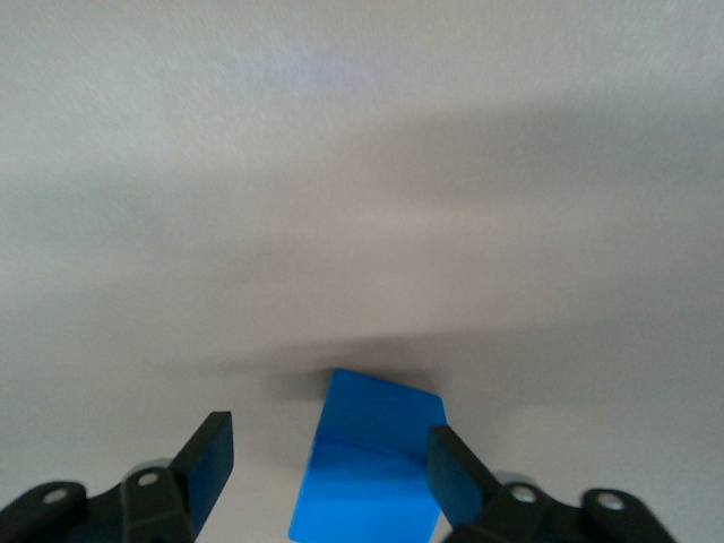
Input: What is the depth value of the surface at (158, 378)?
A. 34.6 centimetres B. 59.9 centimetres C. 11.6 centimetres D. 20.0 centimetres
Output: D. 20.0 centimetres
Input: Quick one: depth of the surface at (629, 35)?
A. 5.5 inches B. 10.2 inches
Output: A. 5.5 inches
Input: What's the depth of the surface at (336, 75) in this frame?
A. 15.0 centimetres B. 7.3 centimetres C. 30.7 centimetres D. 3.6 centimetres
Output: A. 15.0 centimetres
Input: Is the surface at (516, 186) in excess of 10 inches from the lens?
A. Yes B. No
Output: B. No
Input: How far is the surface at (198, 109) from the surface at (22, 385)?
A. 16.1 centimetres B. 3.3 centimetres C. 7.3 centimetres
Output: A. 16.1 centimetres
